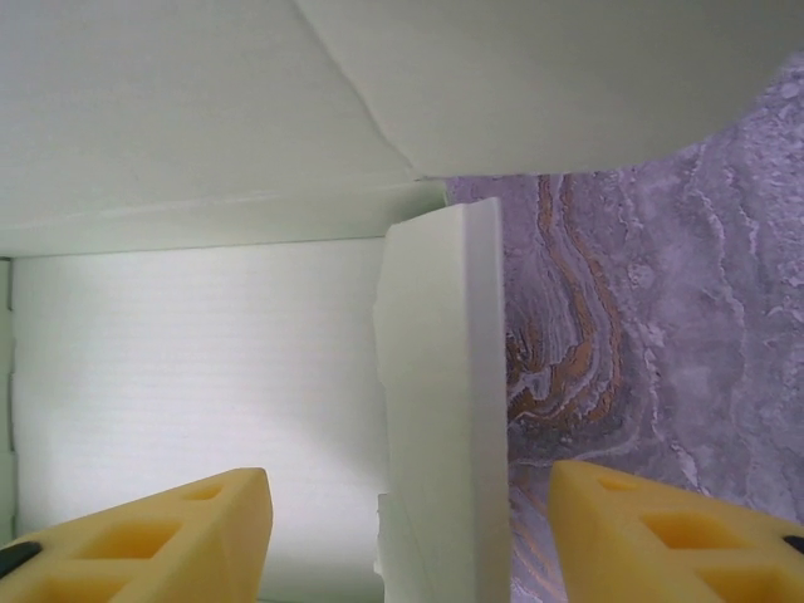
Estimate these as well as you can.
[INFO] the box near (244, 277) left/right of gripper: left
